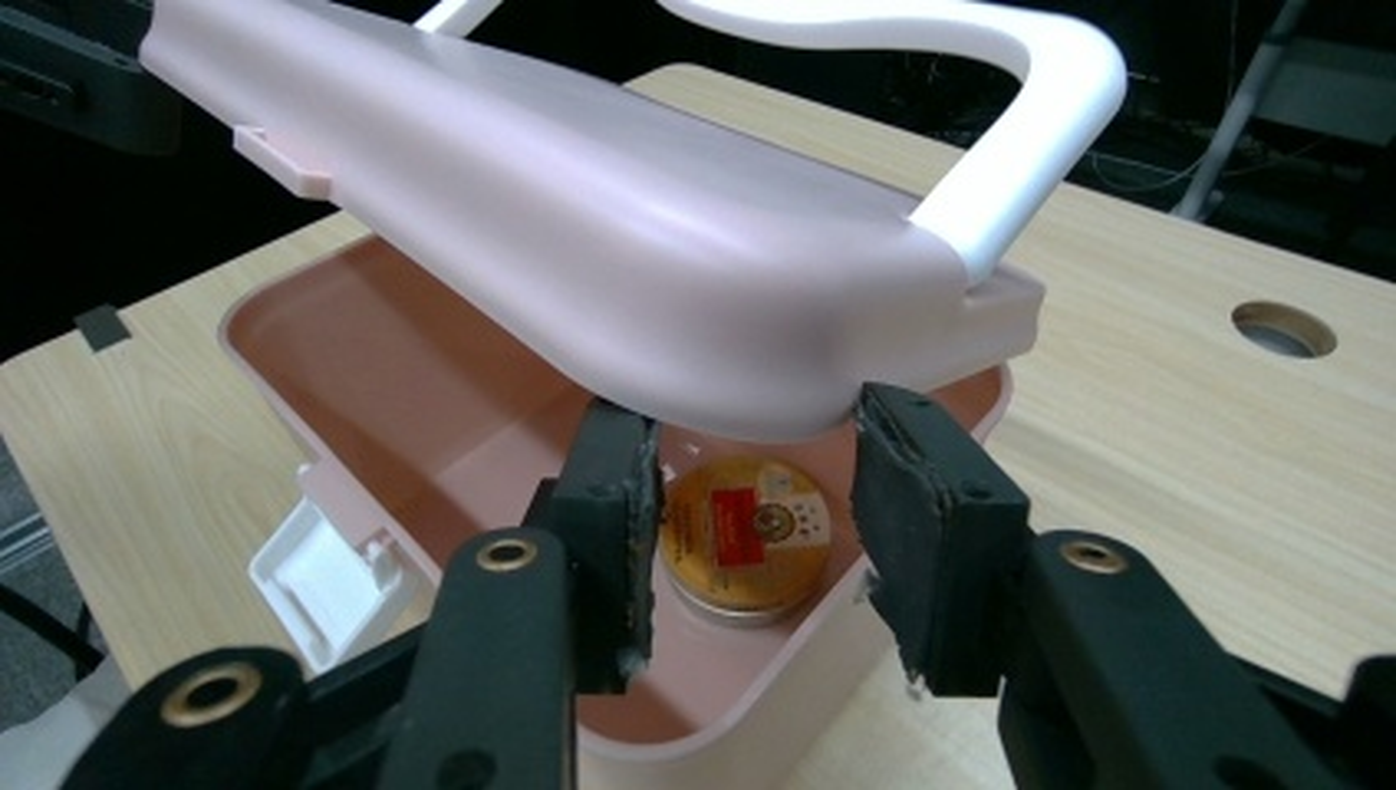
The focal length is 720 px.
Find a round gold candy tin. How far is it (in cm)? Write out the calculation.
Pixel: (749, 525)
Opposite edges: (730, 623), (758, 457)
Apparent span = √((758 - 730)² + (623 - 457)²) = 168 px
Actual span ≈ 7.2 cm
Depth = focal length · actual span / apparent span = 720 · 7.2 / 168 = 30.9 cm
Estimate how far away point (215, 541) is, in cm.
32.4
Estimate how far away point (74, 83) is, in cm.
17.3
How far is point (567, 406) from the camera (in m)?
0.371
